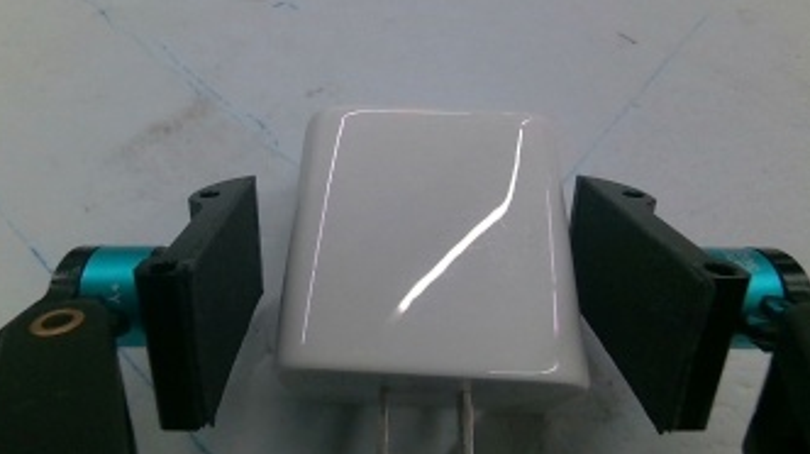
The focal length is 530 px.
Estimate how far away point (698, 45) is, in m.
0.142
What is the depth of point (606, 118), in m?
0.129
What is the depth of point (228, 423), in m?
0.096
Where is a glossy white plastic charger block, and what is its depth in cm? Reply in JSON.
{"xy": [430, 294], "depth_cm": 7.7}
